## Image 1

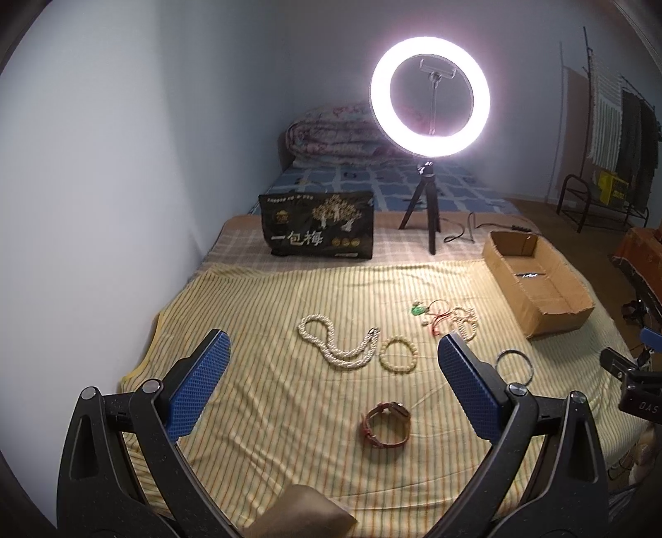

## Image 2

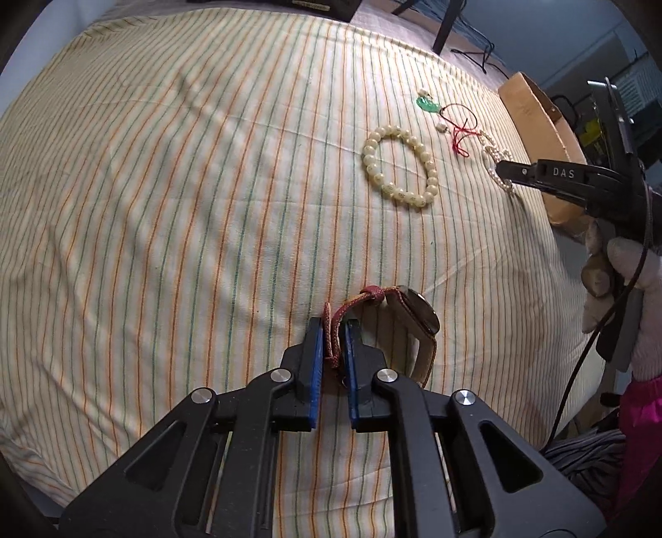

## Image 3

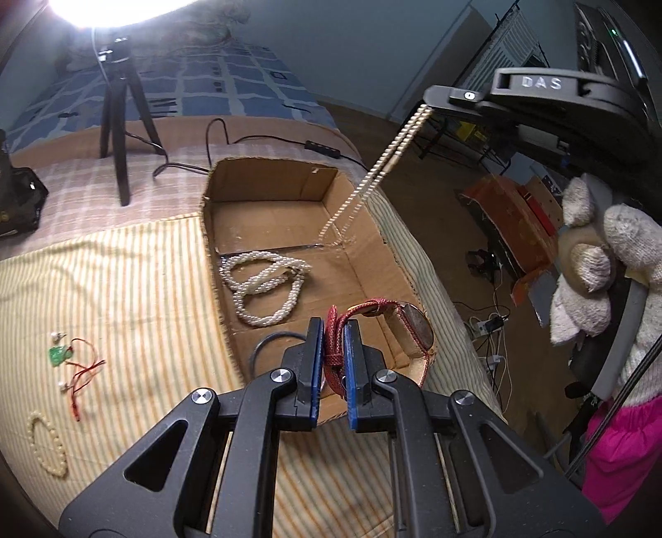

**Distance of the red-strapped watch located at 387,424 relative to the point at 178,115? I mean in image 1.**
around 68.0 cm

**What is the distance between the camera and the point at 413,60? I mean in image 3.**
around 141.2 cm

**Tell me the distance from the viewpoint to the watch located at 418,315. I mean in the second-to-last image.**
around 12.1 cm

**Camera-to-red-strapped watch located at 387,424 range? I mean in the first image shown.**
around 25.8 cm

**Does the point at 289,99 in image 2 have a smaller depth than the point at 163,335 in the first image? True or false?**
true

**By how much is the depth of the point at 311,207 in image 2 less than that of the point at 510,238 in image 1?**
35.7 cm

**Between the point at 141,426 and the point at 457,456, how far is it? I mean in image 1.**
around 31.7 cm

